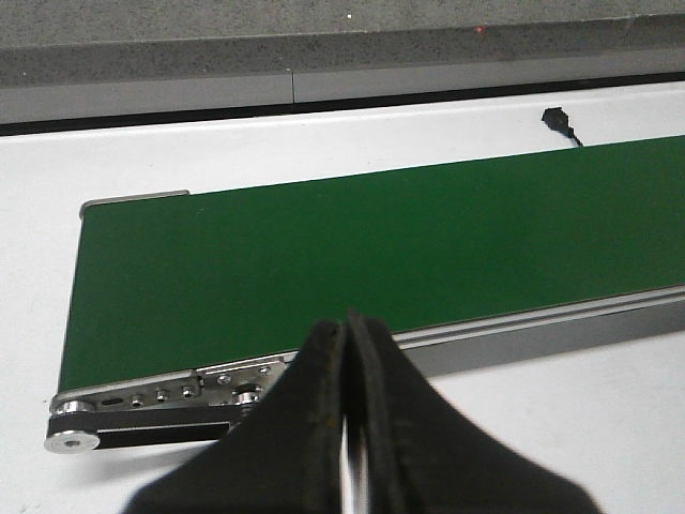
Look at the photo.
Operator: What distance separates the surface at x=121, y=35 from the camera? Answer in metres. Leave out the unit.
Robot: 0.506
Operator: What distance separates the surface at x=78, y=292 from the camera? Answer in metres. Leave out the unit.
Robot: 0.348
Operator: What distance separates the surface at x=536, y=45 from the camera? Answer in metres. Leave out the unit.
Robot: 0.584
